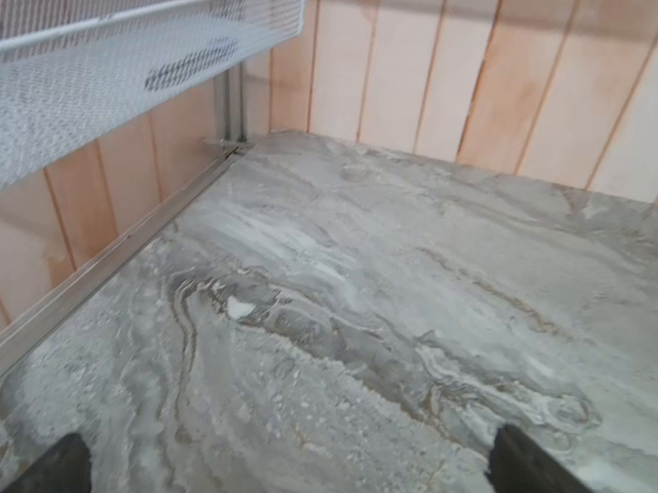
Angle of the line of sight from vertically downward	52 degrees
